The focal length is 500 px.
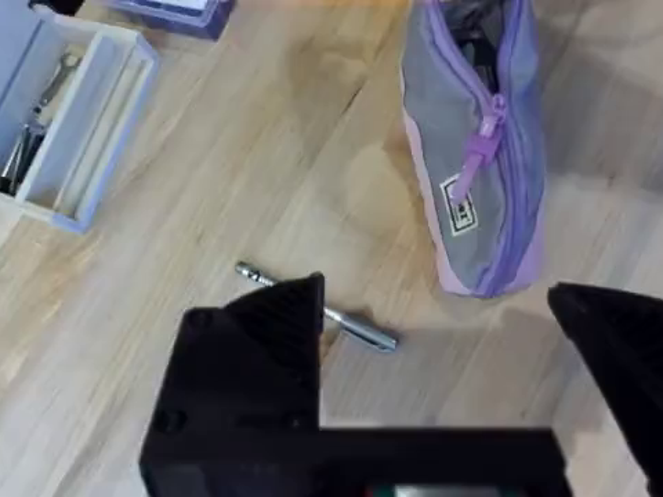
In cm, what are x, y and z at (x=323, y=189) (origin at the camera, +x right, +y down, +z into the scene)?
(-0.6, -4.8, 41.7)

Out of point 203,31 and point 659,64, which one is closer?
point 659,64

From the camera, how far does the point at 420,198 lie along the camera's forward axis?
0.399m

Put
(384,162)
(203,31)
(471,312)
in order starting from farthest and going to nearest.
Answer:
(203,31), (384,162), (471,312)

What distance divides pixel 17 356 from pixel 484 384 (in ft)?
1.277

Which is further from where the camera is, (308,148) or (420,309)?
(308,148)

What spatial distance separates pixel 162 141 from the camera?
1.506 feet

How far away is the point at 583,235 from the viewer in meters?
0.369

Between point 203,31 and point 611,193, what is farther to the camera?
point 203,31

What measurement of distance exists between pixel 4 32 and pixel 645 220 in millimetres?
544

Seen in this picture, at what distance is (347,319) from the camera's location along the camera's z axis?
0.378 m

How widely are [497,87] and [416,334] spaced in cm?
17.9

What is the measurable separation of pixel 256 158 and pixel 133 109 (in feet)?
0.432

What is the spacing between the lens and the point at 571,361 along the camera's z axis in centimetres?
34.9

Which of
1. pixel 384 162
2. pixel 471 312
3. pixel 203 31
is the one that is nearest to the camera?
pixel 471 312

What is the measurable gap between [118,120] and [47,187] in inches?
3.39

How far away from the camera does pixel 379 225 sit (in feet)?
1.311

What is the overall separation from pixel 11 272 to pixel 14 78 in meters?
0.177

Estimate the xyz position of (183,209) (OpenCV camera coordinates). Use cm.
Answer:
(-13.0, -3.4, 43.8)

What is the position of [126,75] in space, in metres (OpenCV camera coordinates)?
(-0.190, -0.161, 0.466)

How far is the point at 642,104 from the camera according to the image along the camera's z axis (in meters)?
0.384

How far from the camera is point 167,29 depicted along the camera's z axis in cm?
48.6

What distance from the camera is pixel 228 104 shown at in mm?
455
